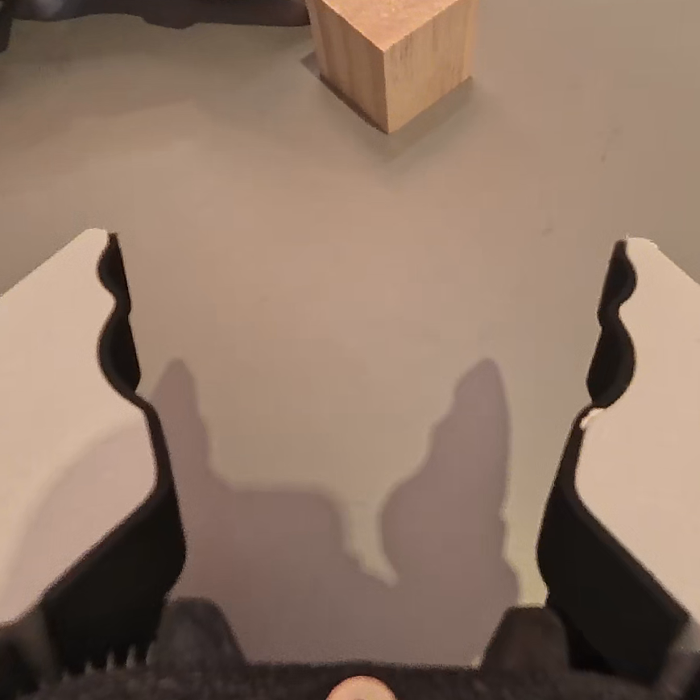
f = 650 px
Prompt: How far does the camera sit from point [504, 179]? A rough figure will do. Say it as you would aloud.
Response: Twenty-six centimetres

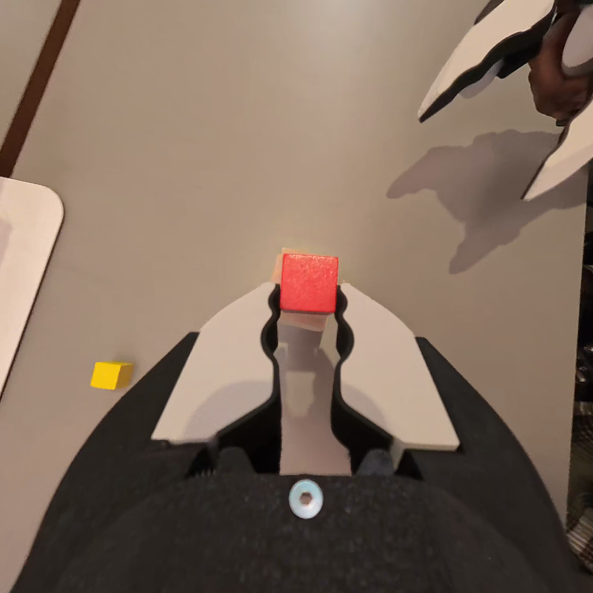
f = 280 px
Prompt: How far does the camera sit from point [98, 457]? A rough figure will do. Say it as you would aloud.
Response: Six centimetres

